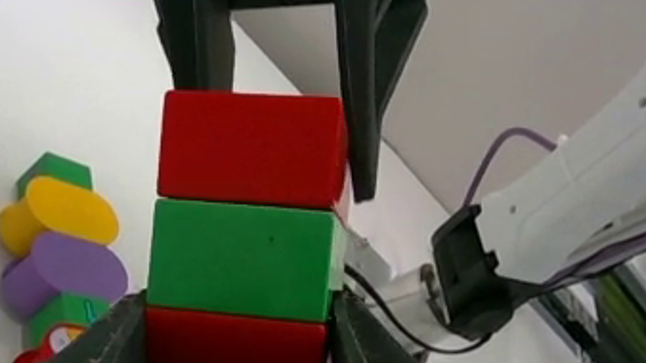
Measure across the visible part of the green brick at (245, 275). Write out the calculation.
True size: about 1.9 cm
Edges: (242, 313), (251, 207)
Size in pixels = sqrt((251 - 242)^2 + (313 - 207)^2) = 106 px
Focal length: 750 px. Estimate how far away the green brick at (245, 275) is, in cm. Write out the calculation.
Depth = focal length * true size / size in pixels = 750 * 1.9 / 106 = 13.4 cm
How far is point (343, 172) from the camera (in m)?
0.14
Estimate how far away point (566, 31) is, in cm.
77.7
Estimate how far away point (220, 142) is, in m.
0.13
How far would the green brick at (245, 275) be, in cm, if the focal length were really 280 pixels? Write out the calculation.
Depth = focal length * true size / size in pixels = 280 * 1.9 / 106 = 5.0 cm
